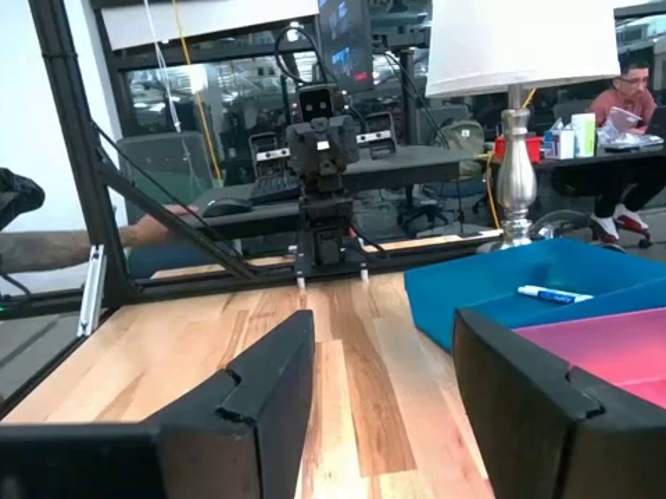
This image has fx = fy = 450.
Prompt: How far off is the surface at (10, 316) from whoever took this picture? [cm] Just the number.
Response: 75.7

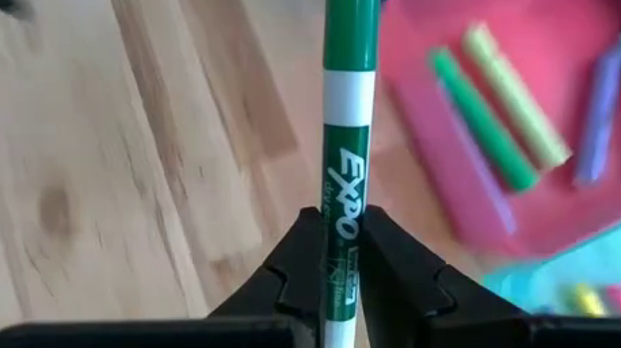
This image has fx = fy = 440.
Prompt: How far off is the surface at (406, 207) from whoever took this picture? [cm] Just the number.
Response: 30.1

